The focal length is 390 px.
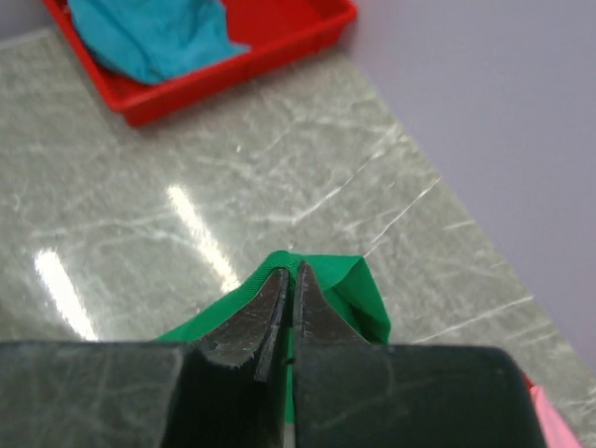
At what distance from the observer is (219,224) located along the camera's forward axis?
1.873 ft

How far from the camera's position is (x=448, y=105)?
583 millimetres

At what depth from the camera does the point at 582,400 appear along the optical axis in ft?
1.860

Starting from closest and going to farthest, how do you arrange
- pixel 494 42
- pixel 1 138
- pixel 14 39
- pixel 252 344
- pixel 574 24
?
pixel 252 344
pixel 574 24
pixel 494 42
pixel 1 138
pixel 14 39

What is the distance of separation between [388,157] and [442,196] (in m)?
0.111

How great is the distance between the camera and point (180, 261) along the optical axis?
1.787ft

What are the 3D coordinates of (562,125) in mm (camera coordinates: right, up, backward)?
(318, 119, -454)

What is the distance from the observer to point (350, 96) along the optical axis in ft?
2.254

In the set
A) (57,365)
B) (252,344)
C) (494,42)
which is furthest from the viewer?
(494,42)

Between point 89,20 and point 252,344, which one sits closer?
point 252,344

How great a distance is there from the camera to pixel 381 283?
0.578 metres

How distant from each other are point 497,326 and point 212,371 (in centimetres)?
64.4

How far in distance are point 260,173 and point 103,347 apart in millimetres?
583

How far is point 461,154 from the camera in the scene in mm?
605

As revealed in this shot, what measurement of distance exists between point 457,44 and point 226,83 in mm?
351

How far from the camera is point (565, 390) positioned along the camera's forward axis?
0.567 metres

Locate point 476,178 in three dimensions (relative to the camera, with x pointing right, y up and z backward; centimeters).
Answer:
(28.1, 7.1, -60.1)

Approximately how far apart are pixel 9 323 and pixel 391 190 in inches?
22.20

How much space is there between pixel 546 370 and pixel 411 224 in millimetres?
298

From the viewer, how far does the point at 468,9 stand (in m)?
0.487

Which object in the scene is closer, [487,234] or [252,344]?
[252,344]

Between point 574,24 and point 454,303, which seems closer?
point 574,24

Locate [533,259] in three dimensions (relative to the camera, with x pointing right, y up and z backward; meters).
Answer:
(0.360, -0.055, -0.581)
